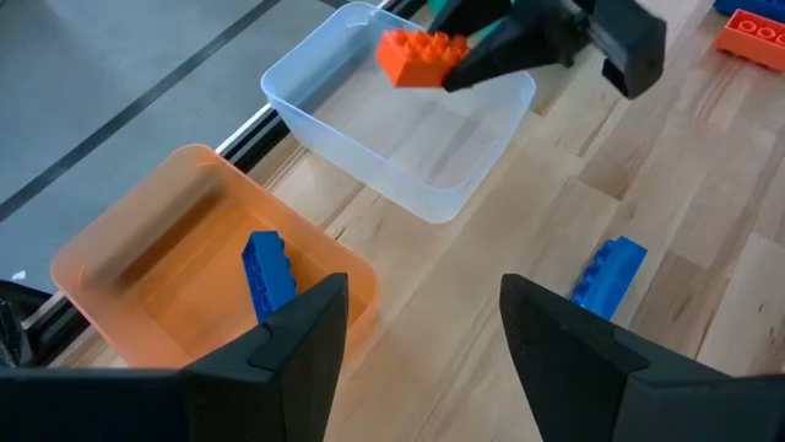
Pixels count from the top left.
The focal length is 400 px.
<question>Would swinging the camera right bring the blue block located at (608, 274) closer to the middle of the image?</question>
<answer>Yes</answer>
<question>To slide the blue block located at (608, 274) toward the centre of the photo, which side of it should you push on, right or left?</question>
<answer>Right</answer>
